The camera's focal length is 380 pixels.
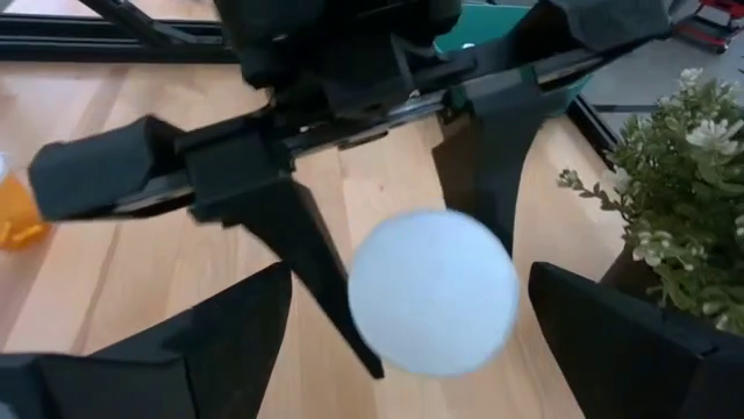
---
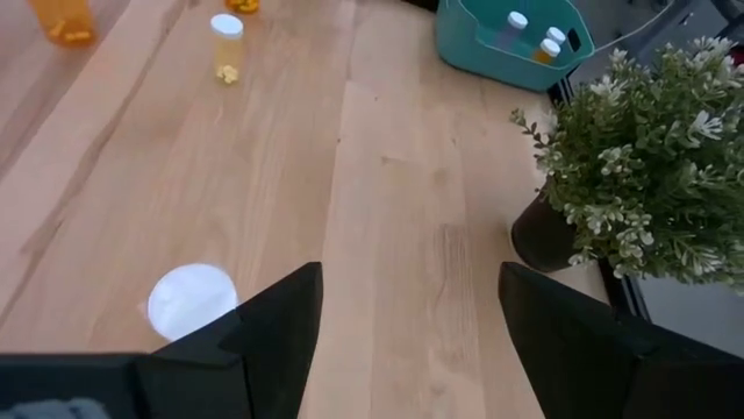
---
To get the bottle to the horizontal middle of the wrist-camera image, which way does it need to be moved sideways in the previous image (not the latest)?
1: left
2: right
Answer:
2: right
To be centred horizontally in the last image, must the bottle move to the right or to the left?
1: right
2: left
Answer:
1: right
